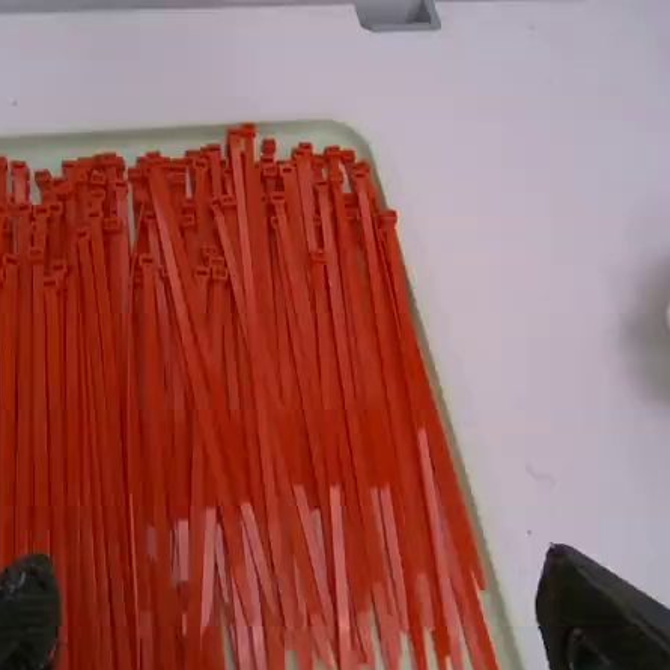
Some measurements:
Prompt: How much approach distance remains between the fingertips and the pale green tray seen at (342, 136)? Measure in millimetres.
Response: 351 millimetres

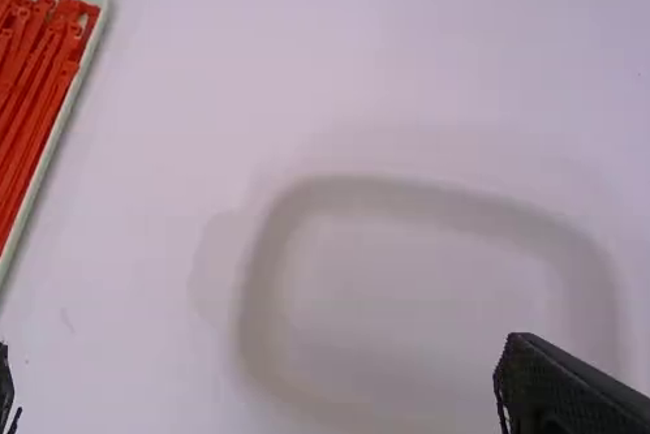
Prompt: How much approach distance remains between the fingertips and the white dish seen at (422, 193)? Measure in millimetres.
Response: 188 millimetres

